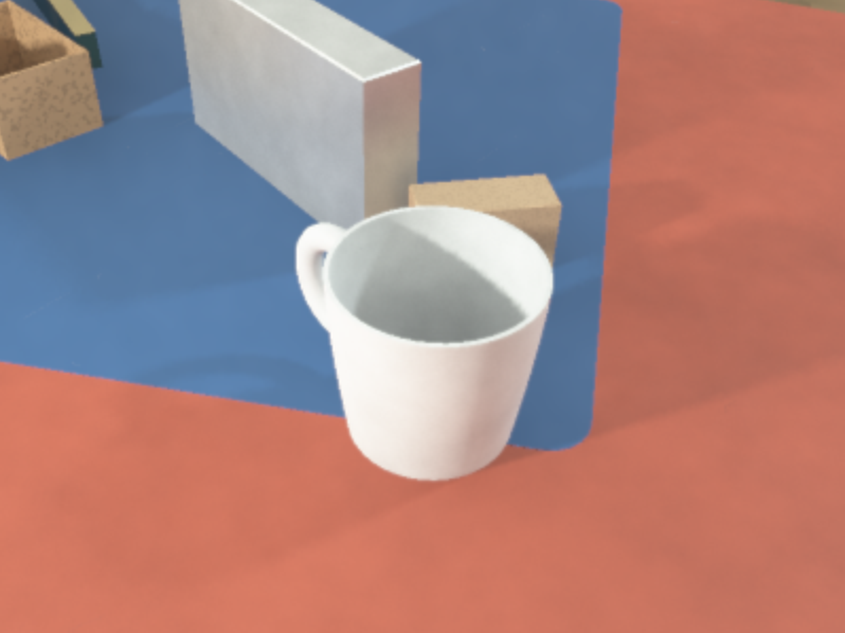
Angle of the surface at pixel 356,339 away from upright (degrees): 3°
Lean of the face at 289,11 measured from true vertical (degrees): 90°
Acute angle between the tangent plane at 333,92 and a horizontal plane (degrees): 90°
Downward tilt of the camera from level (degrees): 40°
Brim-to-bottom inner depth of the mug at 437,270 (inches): 2.3in
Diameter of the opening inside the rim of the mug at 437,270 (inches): 2.8in
